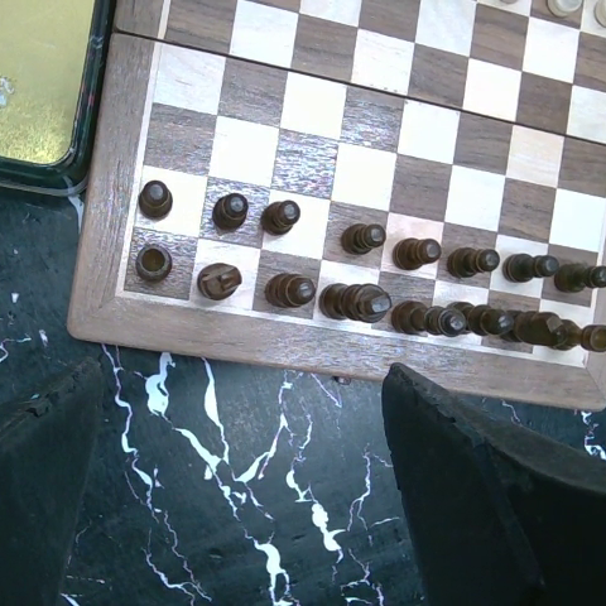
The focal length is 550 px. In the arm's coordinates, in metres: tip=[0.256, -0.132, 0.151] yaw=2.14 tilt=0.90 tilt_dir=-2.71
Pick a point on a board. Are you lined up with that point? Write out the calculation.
Board: at (487, 57)
Spot straight below the gripper: (202, 348)
Gap right in the picture ≈ 0.147 m
Gap up in the picture ≈ 0.150 m
Picture right, in the arm's axes = (cos(yaw), sin(yaw)) = (cos(2.14), sin(2.14)) = (-0.539, 0.842)
Picture up, in the arm's axes = (-sin(yaw), cos(yaw)) = (-0.842, -0.539)
Move = gap right · picture right + gap up · picture up = 0.147 · (-0.539, 0.842) + 0.150 · (-0.842, -0.539) = (-0.206, 0.043) m
Goal = tip + move = (0.256, -0.132) + (-0.206, 0.043) = (0.050, -0.089) m
Length of the move = √((-0.206)² + 0.043²) = 0.210 m
Lined up (within 0.02 m)? 0.210 ≥ 0.02, so no
